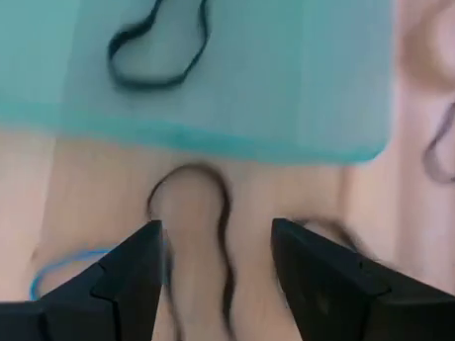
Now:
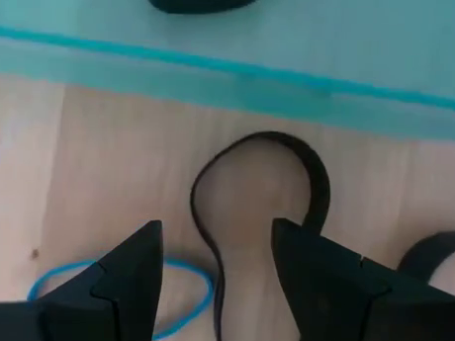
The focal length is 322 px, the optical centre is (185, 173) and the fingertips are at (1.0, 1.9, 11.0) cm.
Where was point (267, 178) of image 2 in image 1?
[194, 193]
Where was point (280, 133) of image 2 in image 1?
[201, 163]
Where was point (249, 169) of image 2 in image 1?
[183, 187]
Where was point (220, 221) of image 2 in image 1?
[167, 222]
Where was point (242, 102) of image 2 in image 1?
[176, 145]
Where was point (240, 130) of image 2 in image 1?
[176, 162]
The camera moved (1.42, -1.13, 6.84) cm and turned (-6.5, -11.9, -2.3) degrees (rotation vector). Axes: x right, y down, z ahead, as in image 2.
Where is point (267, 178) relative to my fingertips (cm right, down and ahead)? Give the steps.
In image 1: (194, 193)
Lens distortion: small
Without the rotation = (194, 193) rotated by (6.5, 11.9, 2.3) degrees = (262, 158)
Shift in y = 158 - 178 = -20 px
Pixels from centre = 158 - 173 = -15 px
Depth = (focal length · move down - pixels from centre · move ahead) / shift = (322 · (-1.13) - (-15) · 6.84) / (-20) = (-363.86 - (-102.6)) / (-20) = -261.26 / (-20) = 13.1 cm
Right of the camera = (x - centre x) · depth / focal length = (267 - 185) · 13.1 / 322 = 3.3 cm
Down from the camera = (y - centre y) · depth / focal length = (178 - 173) · 13.1 / 322 = 0.2 cm
From the fingertips = (right, down, depth) - fingertips = (3.3, 0.2, 13.1) - (1.0, 1.9, 11.0) = (2.3, -1.7, 2.1) cm
Is that point where the fingertips would close? no
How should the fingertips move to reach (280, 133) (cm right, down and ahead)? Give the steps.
In image 1: (201, 163)
Lens distortion: small
Without the rotation = (201, 163) rotated by (6.5, 11.9, 2.3) degrees = (271, 127)
Shift in x = 271 - 280 = -9 px, too small to triangulate
Estimated depth ≈ 12.7 cm
Right of the camera = (x - centre x) · depth / focal length = (280 - 185) · 12.7 / 322 = 3.7 cm
Down from the camera = (y - centre y) · depth / focal length = (133 - 173) · 12.7 / 322 = -1.6 cm
From the fingertips = (right, down, depth) - fingertips = (3.7, -1.6, 12.7) - (1.0, 1.9, 11.0) = (2.7, -3.5, 1.7) cm
Is that point where the fingertips would close? no
